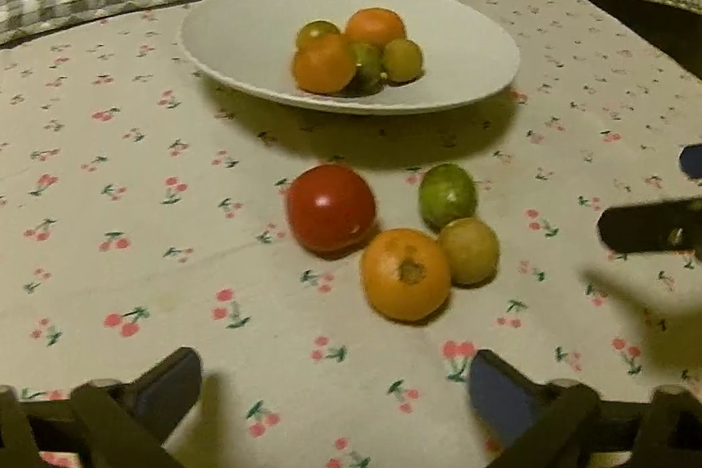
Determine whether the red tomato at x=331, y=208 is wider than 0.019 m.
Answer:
Yes
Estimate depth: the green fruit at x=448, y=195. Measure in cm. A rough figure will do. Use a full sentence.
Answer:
The green fruit at x=448, y=195 has a depth from the camera of 21 cm.
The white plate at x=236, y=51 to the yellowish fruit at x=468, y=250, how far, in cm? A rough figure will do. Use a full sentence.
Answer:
The actual distance between the white plate at x=236, y=51 and the yellowish fruit at x=468, y=250 is close to 19 cm.
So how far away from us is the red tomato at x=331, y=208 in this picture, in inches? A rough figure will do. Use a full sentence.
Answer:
Seen from the camera, the red tomato at x=331, y=208 lies at a depth of 8 in.
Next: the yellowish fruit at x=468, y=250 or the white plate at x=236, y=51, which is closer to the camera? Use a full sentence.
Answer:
Of the yellowish fruit at x=468, y=250 and the white plate at x=236, y=51, the camera is closer to the yellowish fruit.
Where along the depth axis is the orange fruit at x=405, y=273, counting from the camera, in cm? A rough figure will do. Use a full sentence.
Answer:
The orange fruit at x=405, y=273 lies at roughly 17 cm from the camera.
